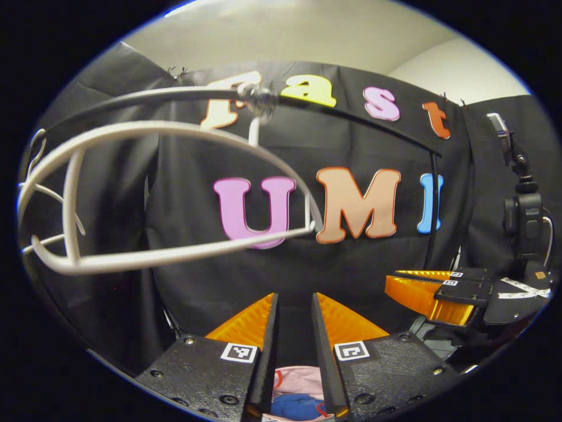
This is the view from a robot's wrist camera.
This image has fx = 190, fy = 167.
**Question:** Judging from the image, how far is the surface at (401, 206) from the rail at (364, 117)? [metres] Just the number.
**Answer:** 0.574

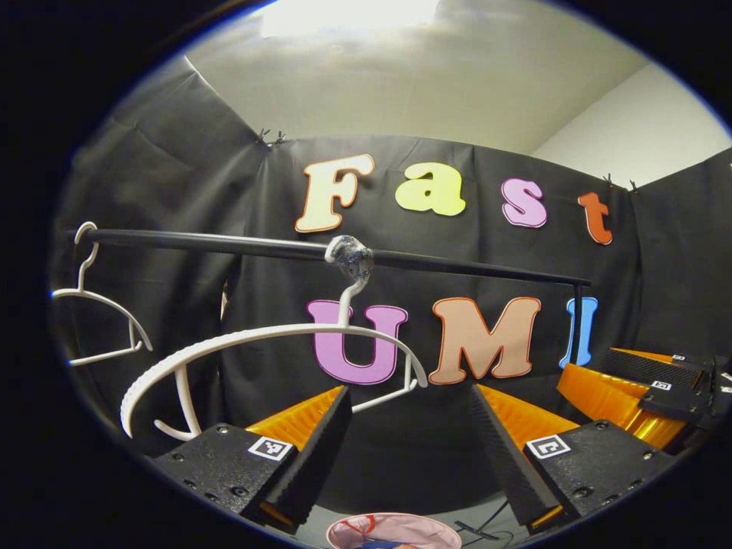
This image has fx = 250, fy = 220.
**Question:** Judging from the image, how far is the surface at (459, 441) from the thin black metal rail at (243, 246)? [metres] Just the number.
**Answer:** 0.812

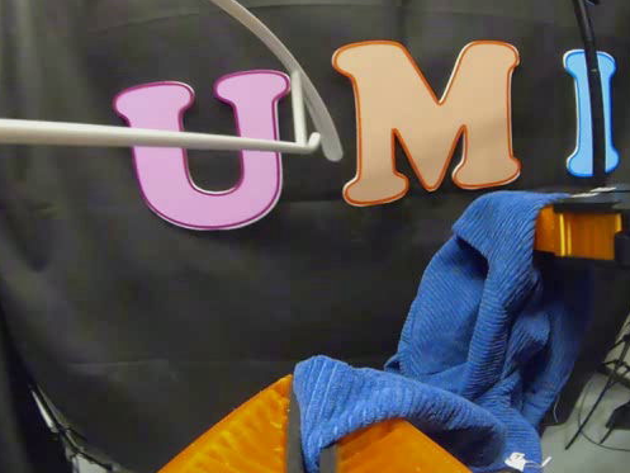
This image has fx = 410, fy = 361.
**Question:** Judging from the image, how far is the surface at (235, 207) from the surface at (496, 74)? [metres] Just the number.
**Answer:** 0.530

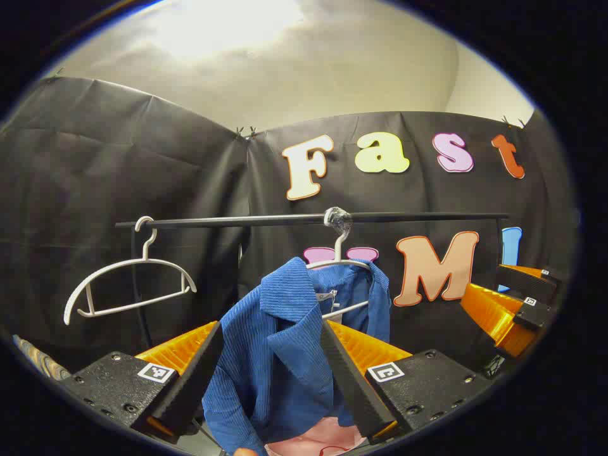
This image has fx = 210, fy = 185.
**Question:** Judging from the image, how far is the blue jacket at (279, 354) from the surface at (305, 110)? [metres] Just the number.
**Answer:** 1.299

